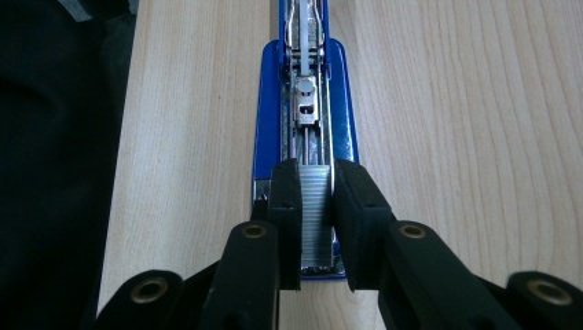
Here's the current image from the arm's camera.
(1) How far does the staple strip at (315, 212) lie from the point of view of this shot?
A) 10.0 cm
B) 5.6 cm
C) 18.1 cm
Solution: A
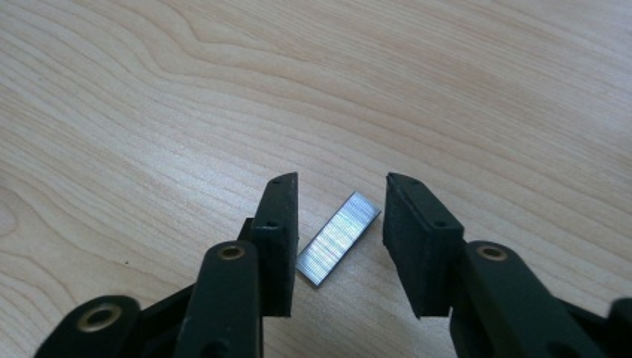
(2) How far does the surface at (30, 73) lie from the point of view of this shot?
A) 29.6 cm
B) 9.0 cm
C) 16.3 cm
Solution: C
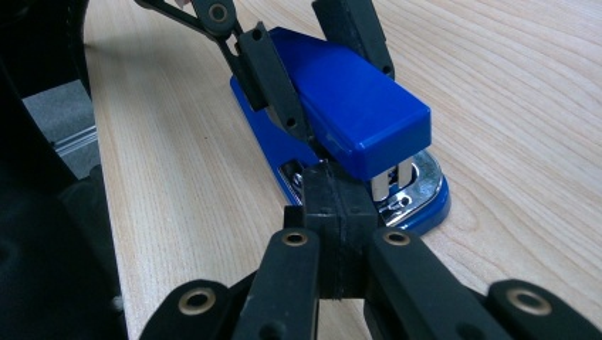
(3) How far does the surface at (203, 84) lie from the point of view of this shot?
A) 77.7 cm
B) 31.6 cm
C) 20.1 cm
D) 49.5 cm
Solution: C
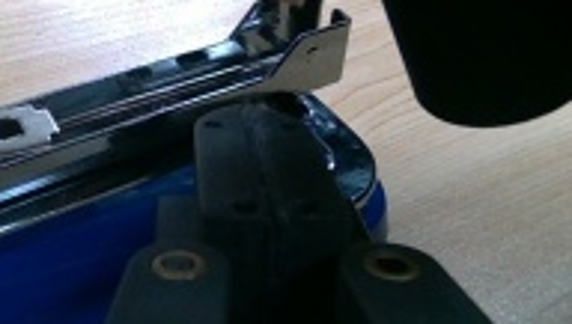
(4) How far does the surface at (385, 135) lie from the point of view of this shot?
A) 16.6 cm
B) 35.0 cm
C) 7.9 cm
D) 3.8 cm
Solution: A
